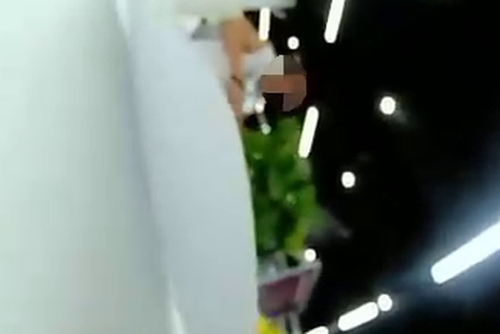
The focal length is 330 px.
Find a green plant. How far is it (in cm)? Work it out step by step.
Pixel: (285, 200)
Opposite edges: (274, 124), (291, 255)
Span in the image = √((291 - 274)² + (255 - 124)²) = 132 px
Physical span ≈ 29.2 cm
Distance = focal length × physical span / span in the image = 330 × 29.2 / 132 = 73.0 cm
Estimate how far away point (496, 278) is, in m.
2.23
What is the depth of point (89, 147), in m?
0.12
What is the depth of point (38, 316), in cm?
6.7
